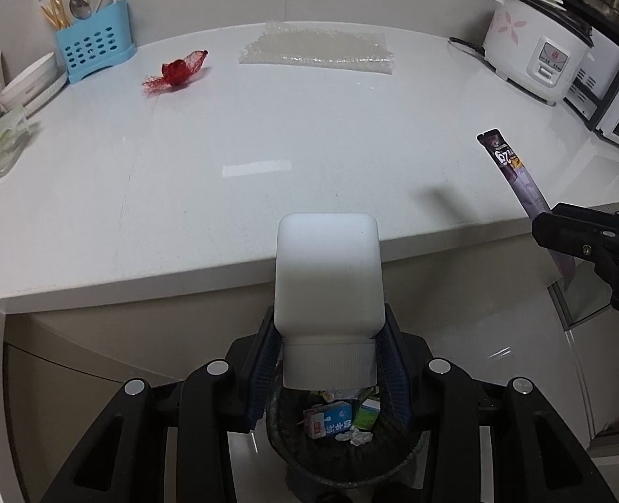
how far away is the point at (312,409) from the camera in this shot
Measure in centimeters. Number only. 57.7
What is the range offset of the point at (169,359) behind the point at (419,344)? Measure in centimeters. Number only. 39.0
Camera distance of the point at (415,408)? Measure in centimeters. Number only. 6.2
